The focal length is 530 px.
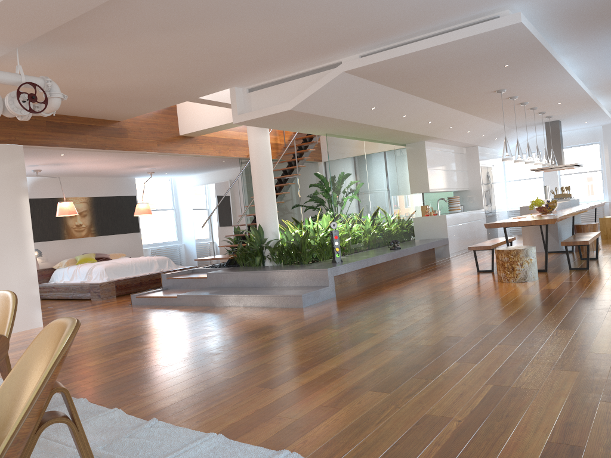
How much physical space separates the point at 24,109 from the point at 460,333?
13.1 feet

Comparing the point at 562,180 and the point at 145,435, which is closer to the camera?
the point at 145,435

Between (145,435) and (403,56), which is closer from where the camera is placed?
(145,435)

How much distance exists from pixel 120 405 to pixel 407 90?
205 inches

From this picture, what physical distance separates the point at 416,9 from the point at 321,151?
7675 mm

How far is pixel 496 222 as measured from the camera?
6.97 metres

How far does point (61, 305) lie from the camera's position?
8604 millimetres

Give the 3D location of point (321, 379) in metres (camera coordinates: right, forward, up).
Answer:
(0.10, 3.32, -0.94)

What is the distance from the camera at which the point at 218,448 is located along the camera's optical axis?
8.00 feet

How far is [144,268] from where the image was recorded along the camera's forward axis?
986 centimetres

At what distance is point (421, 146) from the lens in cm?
1024

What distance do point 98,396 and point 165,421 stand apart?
81 centimetres

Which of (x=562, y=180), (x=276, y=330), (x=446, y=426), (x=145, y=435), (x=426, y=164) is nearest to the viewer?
(x=446, y=426)

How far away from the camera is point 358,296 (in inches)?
256

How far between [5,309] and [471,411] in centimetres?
296

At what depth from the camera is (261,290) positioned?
6.81m

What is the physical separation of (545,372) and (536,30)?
140 inches

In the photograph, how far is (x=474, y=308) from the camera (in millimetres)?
5031

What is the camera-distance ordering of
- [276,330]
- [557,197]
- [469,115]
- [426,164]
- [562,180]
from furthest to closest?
[562,180] → [557,197] → [426,164] → [469,115] → [276,330]

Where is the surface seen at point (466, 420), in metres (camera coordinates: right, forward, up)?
(0.75, 2.47, -0.90)

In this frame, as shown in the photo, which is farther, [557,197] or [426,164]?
[557,197]

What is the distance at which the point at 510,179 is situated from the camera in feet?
47.1

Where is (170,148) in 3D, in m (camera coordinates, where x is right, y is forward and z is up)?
(-2.16, 8.51, 1.29)
